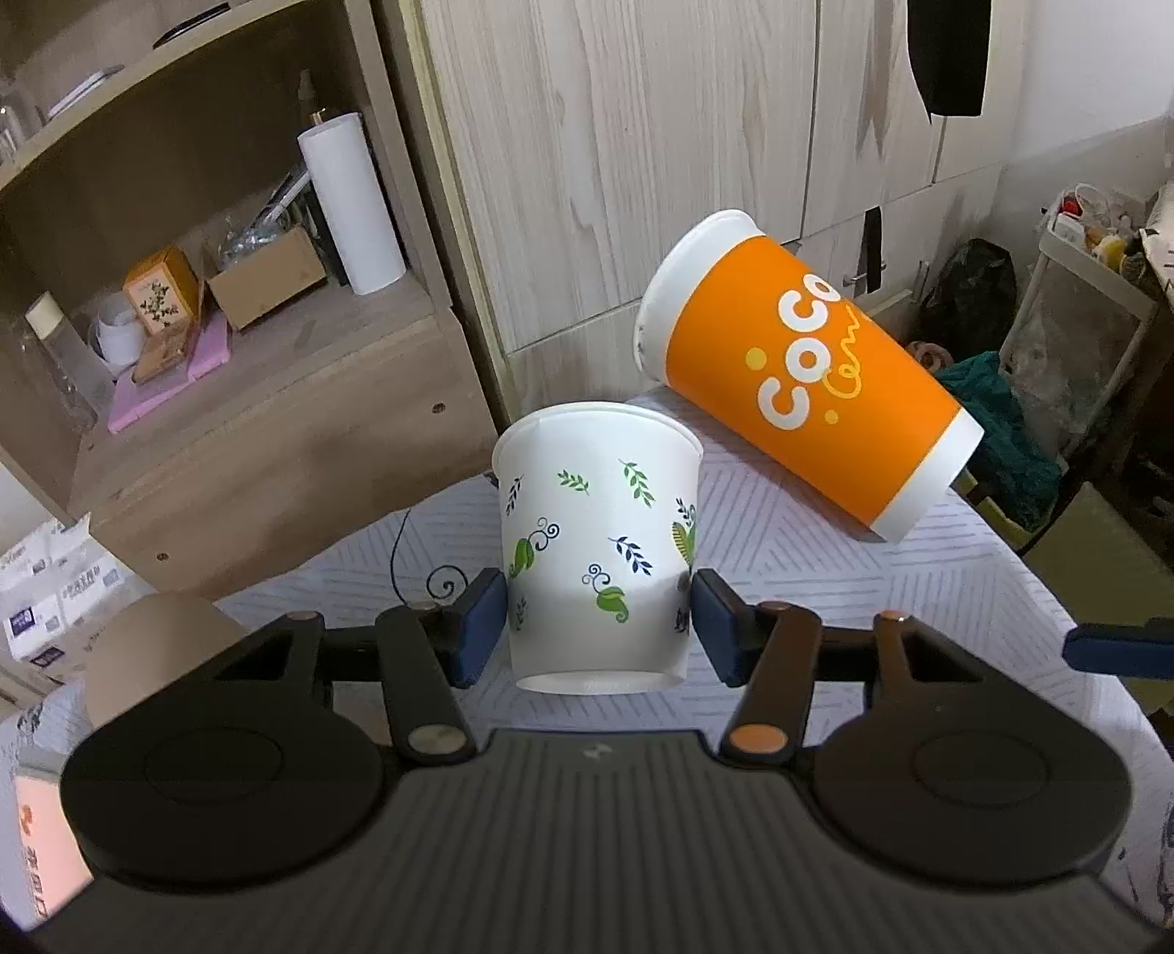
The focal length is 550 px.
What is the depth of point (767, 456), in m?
0.231
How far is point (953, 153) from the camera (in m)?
0.656
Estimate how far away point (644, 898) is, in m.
0.037
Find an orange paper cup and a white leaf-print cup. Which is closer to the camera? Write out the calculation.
Orange paper cup: pixel (739, 329), depth ~ 19.0 cm
White leaf-print cup: pixel (596, 481), depth ~ 14.8 cm
Compare the depths: 14.8 < 19.0
Closer to the camera: white leaf-print cup
